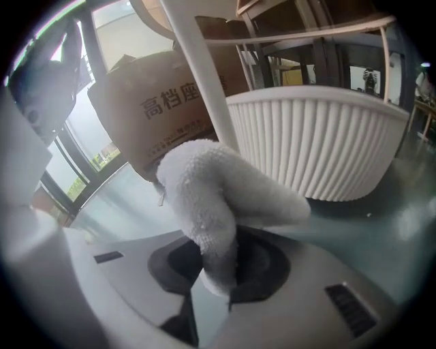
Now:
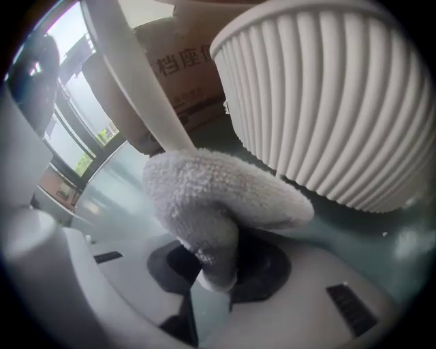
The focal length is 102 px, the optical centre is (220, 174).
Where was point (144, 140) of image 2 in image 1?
[150, 168]
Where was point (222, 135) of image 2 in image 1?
hidden
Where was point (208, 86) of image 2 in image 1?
[206, 118]
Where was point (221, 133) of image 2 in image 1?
hidden
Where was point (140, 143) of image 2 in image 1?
[145, 170]
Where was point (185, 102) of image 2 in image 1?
[187, 133]
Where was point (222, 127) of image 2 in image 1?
hidden
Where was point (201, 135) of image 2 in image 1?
hidden
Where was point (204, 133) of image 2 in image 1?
hidden
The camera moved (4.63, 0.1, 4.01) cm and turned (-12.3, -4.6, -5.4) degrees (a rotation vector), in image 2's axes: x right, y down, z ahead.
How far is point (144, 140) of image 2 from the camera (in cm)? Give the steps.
In image 1: (150, 168)
Lens distortion: too large to triangulate
Depth by eye ≈ 34.4 cm
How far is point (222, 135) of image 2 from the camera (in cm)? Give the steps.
In image 1: hidden, so can't triangulate
Depth by eye ≈ 36.7 cm
